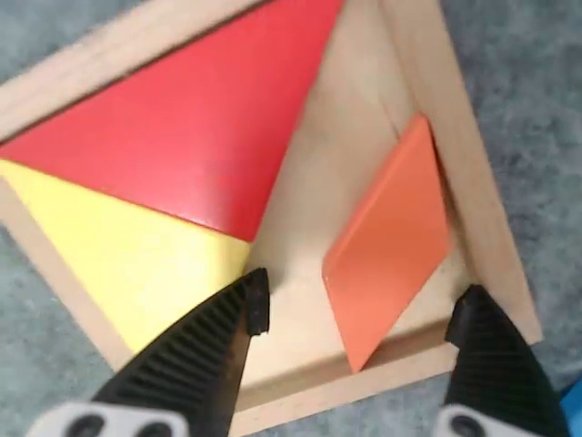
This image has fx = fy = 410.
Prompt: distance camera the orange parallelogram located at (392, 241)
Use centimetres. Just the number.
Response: 10.9

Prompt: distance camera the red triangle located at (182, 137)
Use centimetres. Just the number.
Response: 10.9

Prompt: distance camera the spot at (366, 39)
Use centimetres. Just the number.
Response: 9.8

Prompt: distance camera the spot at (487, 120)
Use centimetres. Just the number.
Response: 10.1

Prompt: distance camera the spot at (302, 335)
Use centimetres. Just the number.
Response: 13.5

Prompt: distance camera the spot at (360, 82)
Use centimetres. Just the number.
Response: 10.2

